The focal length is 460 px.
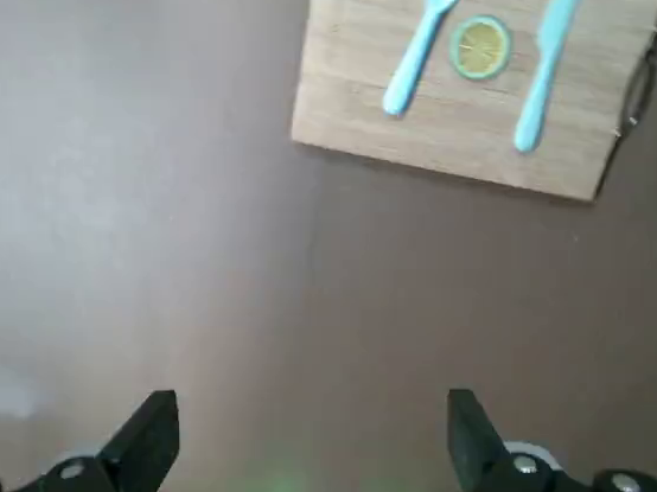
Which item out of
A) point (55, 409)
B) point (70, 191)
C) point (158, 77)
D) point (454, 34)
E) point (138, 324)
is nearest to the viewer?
point (454, 34)

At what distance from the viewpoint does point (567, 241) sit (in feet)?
1.67

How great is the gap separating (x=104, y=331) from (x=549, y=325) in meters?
0.56

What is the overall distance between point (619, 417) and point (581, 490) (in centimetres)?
59.4

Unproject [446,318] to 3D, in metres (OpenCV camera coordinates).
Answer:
(0.143, 0.087, 0.554)

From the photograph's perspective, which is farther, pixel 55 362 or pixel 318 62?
pixel 55 362

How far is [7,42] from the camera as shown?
507 millimetres

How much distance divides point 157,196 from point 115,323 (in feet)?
0.61

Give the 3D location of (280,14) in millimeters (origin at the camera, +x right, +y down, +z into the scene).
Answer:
(-49, -239, 468)

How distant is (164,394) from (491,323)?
0.48 meters

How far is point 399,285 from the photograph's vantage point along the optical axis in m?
0.55

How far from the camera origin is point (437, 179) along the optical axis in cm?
50.3

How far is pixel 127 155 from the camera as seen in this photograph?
0.53 meters

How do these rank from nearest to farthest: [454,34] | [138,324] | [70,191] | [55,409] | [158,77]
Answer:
[454,34] → [158,77] → [70,191] → [138,324] → [55,409]

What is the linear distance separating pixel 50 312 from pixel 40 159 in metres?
0.20

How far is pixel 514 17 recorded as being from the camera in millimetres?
432

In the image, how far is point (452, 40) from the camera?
1.452 feet

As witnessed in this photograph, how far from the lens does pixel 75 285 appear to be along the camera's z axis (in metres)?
0.59

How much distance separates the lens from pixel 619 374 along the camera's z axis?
55.2 centimetres

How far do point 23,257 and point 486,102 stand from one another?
1.921 feet

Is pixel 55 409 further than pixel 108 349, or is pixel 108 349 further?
pixel 55 409

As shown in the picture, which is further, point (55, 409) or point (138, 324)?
point (55, 409)

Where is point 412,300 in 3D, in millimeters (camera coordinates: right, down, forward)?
(101, 65, 551)
